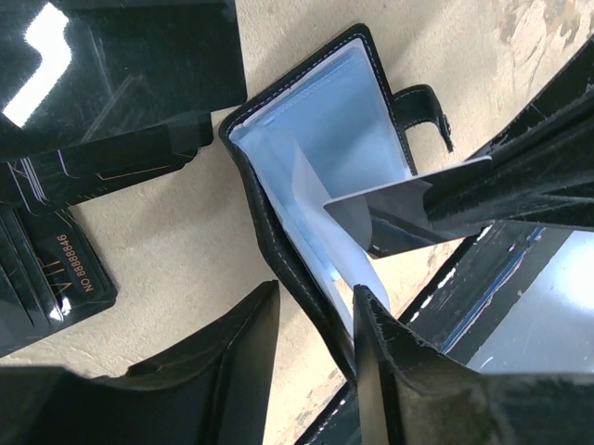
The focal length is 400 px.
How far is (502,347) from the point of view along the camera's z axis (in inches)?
14.51

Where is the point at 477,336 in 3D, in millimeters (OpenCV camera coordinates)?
(158, 100, 334)

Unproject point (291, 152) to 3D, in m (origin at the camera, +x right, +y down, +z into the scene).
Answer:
(-0.002, -0.030, 0.172)

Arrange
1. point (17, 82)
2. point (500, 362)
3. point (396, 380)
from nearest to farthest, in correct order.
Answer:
point (396, 380) < point (17, 82) < point (500, 362)

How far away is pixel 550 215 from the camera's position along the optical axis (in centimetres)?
13.2

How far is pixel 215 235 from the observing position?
0.594 feet

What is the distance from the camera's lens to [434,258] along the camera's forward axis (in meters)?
0.27

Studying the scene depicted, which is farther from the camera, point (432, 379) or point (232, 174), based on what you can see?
point (232, 174)

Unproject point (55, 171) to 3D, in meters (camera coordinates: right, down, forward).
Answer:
(-0.072, -0.015, 0.126)

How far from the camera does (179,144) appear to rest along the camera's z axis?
152mm

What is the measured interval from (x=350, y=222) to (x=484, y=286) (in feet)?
0.69

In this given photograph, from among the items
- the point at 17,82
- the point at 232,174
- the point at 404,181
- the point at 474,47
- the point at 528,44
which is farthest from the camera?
the point at 528,44

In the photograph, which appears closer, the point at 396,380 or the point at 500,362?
the point at 396,380

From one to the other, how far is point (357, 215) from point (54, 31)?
0.356 feet

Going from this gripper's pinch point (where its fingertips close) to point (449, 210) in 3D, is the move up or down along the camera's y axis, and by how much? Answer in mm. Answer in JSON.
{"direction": "up", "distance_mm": 30}

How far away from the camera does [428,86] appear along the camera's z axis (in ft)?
0.63

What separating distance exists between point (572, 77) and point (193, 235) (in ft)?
0.48

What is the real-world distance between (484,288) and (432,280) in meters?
0.06

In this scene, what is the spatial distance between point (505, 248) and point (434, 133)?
139 millimetres

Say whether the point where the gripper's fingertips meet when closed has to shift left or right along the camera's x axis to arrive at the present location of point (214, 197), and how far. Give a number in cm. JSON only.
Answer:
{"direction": "left", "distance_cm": 4.1}

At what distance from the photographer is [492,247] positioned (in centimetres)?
29.5

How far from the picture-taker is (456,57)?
0.21m

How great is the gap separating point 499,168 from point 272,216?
0.250 feet

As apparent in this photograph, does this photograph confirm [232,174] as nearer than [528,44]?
Yes

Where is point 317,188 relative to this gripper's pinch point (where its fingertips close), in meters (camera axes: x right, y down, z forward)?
(0.003, -0.041, 0.031)

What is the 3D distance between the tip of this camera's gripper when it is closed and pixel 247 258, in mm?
56

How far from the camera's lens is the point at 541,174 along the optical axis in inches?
4.14
